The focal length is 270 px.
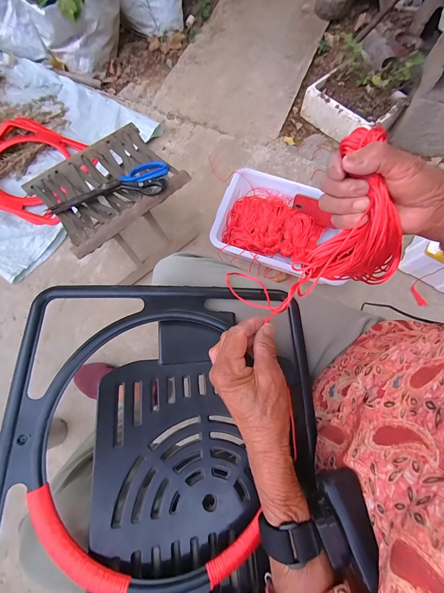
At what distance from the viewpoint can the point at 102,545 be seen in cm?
25.2

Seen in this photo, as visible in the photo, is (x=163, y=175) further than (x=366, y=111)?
No

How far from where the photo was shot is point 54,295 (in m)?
0.31

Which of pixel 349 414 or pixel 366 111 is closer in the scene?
pixel 349 414

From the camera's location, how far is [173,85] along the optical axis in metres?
1.18

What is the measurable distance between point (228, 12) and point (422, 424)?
186.9 centimetres

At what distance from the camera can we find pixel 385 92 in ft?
3.36

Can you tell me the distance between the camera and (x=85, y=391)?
2.266ft

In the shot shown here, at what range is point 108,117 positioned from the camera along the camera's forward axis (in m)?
1.06

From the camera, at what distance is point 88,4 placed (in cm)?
100.9

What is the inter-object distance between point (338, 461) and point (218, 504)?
0.14 m

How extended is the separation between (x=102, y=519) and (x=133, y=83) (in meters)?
1.48

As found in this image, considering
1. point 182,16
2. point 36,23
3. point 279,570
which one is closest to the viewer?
point 279,570

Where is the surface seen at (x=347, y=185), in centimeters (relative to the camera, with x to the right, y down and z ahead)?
(12.3, -10.9, 26.1)

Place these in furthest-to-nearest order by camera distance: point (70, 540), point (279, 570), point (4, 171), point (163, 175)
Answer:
point (4, 171) → point (163, 175) → point (70, 540) → point (279, 570)

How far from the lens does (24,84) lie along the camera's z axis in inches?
44.07

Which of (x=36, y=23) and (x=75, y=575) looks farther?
(x=36, y=23)

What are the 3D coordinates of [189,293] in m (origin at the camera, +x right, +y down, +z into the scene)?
(-0.041, -0.004, 0.341)

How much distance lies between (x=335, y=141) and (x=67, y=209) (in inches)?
41.26

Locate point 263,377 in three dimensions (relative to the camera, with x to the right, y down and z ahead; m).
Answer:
(0.037, 0.073, 0.239)

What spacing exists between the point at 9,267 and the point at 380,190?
973 millimetres

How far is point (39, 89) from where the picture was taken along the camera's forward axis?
3.642 feet

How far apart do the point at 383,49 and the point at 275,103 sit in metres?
0.52
